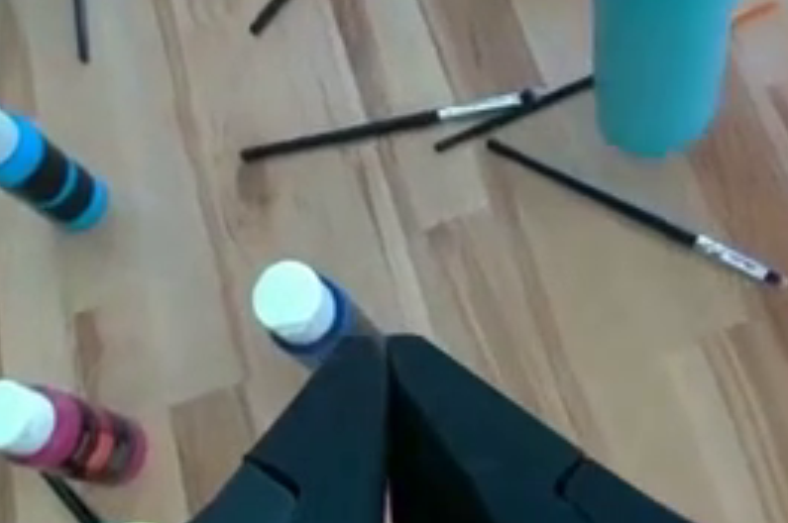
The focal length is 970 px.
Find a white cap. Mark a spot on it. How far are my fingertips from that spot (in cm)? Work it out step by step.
Where the fingertips would meet: pixel (398, 370), depth ≈ 10.9 cm
White cap: pixel (295, 307), depth ≈ 35.9 cm
Ahead = object depth - fingertip depth = 35.9 - 10.9 = 25.0 cm
Right of the fingertips ≈ -1.4 cm
Down from the fingertips ≈ 1.9 cm
Total distance = √(ahead² + right² + down²) = √(25.0² + (-1.4)² + 1.9²) = 25.1 cm
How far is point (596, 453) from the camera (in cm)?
39.9
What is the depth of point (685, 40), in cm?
33.6
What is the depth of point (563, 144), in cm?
45.4
